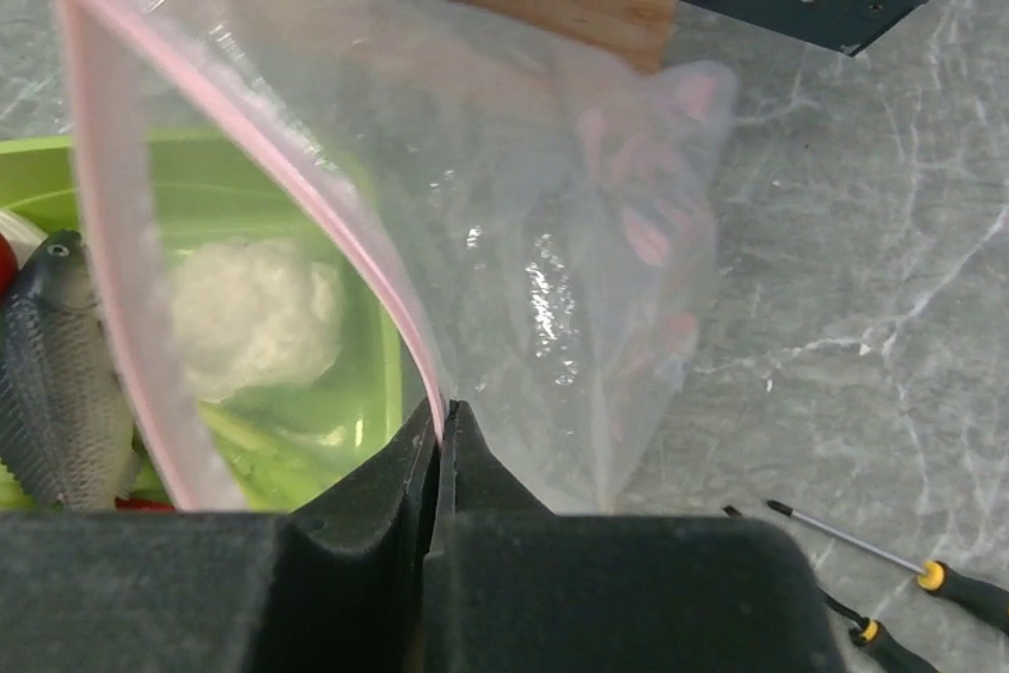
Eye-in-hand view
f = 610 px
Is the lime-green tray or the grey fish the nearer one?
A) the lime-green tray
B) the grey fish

B) the grey fish

